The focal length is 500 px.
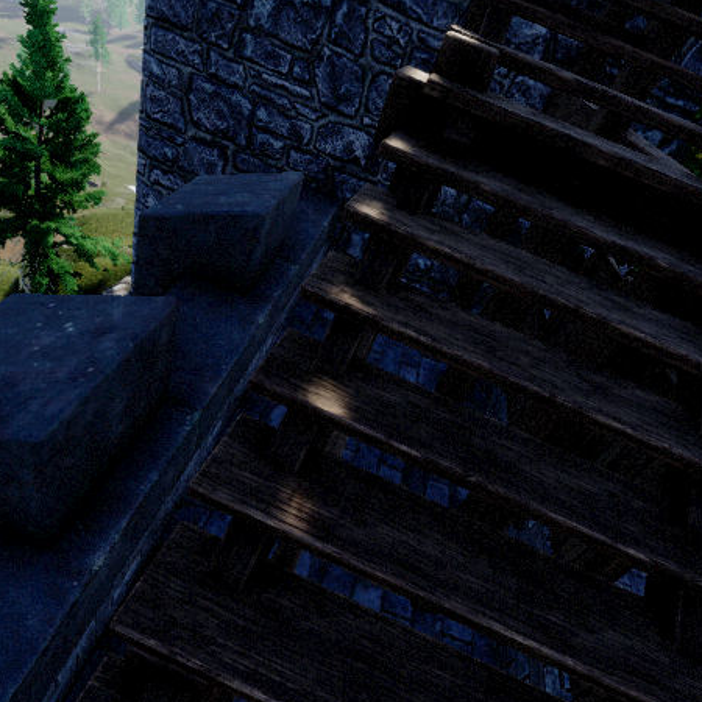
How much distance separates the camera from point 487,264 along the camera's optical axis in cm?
190

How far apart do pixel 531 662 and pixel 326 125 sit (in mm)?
7061

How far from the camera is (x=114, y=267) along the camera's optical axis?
61.6ft

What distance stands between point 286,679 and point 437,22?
732cm

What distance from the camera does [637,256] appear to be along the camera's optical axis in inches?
79.7

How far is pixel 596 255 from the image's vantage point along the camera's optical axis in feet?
16.8

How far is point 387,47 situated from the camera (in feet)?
22.0

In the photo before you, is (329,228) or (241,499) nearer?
(241,499)

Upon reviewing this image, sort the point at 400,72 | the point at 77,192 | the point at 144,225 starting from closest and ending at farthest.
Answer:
1. the point at 400,72
2. the point at 144,225
3. the point at 77,192

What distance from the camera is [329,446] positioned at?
2.83 m

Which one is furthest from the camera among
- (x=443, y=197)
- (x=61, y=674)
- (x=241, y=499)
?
(x=443, y=197)

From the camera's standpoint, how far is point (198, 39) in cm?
736

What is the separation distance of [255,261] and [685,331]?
12.8 ft

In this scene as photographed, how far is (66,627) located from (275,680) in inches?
80.2

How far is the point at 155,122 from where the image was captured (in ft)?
27.1

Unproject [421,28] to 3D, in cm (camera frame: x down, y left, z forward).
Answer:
(-423, -94, 649)

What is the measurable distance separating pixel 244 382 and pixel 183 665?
4.21m

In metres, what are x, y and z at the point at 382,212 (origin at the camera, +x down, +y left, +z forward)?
(-0.55, -0.13, 1.97)

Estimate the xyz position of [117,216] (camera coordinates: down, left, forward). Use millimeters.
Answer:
(-6612, 11370, 24517)

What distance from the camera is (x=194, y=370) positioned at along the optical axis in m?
4.25

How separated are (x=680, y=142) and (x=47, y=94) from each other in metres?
15.3

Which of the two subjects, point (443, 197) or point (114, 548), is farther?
point (443, 197)

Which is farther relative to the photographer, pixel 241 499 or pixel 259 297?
pixel 259 297
